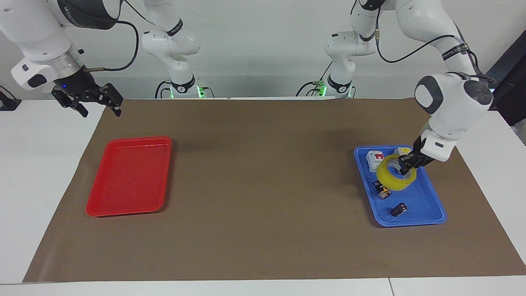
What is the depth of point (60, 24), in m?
0.529
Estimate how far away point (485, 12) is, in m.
1.577
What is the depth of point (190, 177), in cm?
98.7
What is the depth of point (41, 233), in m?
0.848
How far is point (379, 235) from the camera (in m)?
0.866
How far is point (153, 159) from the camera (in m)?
1.027
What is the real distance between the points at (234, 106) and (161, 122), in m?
0.345
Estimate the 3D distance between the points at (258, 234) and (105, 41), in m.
1.587
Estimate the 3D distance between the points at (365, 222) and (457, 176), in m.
0.466
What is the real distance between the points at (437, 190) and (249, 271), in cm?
76.6
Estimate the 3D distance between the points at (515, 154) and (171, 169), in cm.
146.5
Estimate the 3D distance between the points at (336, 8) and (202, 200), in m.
1.358
